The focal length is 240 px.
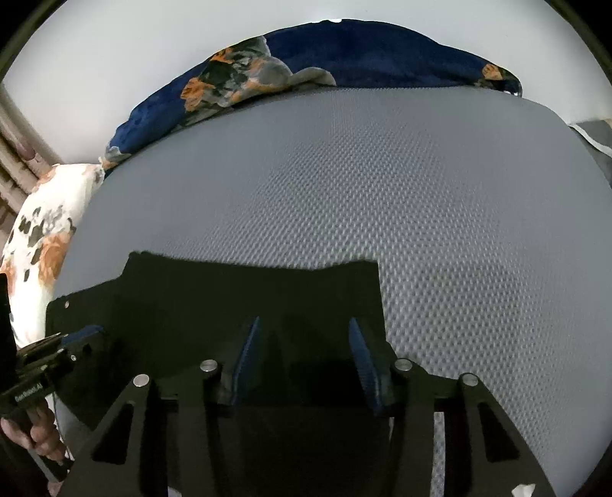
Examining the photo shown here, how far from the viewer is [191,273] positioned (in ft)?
0.644

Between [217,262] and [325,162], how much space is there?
14.6 centimetres

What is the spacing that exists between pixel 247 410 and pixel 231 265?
116 mm

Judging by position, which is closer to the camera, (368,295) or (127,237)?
(368,295)

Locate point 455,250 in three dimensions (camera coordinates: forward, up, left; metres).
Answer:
(0.155, 0.007, -0.116)

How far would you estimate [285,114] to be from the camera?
30.5 cm

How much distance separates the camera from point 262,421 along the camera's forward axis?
12.7cm

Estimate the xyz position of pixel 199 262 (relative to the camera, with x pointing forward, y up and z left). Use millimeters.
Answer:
(201, -3, 96)

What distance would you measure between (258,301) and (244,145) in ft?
0.744

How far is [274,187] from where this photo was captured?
0.763ft

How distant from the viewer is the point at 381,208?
7.46 inches

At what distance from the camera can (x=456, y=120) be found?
218 millimetres

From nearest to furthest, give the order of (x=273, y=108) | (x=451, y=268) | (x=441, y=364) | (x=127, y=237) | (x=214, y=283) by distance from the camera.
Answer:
(x=441, y=364)
(x=451, y=268)
(x=214, y=283)
(x=127, y=237)
(x=273, y=108)

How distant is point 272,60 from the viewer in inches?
10.72

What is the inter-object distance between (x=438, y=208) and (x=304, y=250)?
4.72 inches

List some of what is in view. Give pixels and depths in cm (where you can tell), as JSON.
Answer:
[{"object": "white floral pillow", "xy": [42, 237]}, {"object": "navy floral blanket", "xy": [344, 57]}, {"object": "wide grey mattress", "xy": [383, 199], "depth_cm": 19.3}]

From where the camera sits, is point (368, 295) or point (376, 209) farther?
point (376, 209)

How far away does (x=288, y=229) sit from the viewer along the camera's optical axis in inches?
7.97
